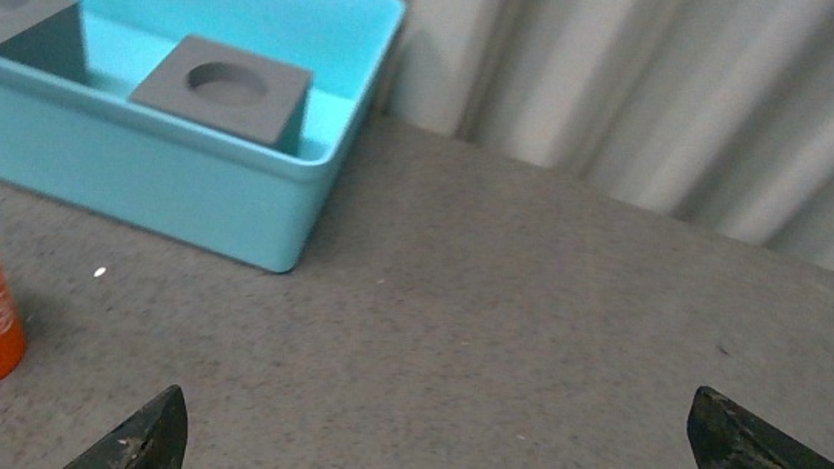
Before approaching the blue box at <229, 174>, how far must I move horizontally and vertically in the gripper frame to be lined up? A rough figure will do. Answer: left by 0.09 m; down by 0.06 m
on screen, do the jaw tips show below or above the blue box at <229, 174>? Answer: below
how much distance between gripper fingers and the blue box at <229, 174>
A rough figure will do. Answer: 0.26 m
